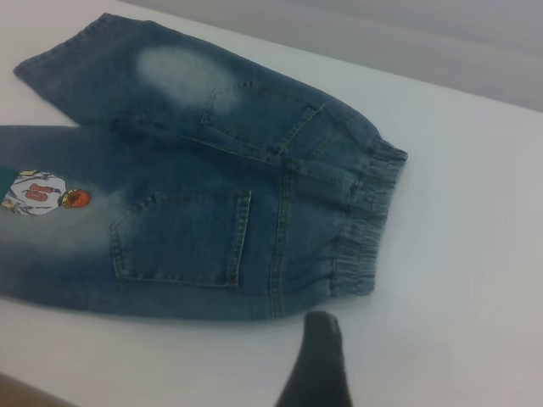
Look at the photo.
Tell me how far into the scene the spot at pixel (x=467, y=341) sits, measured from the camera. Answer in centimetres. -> 44.1 centimetres.
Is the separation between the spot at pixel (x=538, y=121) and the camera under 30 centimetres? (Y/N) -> N.
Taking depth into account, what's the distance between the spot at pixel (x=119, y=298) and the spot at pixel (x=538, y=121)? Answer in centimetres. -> 51.2 centimetres.
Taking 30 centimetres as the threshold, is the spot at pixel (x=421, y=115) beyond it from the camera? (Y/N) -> Y.
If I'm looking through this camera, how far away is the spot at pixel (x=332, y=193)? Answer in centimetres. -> 52.6 centimetres.
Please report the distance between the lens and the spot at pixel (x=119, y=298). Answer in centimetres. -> 45.8 centimetres.
